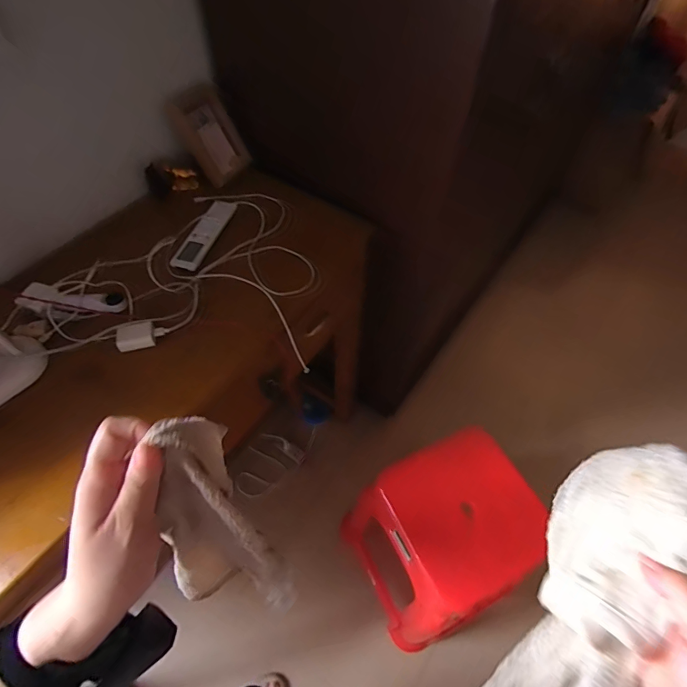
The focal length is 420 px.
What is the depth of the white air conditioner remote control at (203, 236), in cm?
81.2
